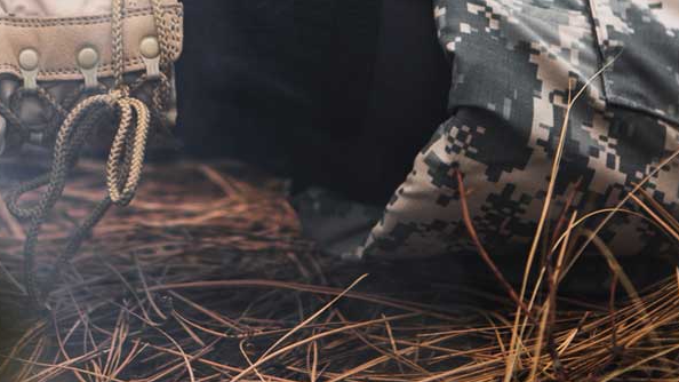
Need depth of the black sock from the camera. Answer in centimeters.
65.0 cm
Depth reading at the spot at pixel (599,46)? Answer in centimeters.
61.6 cm
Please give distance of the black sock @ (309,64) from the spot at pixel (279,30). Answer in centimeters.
2.4 cm
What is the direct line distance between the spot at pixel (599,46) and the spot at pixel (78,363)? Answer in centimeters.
29.7 cm
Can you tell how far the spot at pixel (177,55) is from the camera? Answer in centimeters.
65.2 cm
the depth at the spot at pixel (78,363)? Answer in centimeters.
60.6 cm
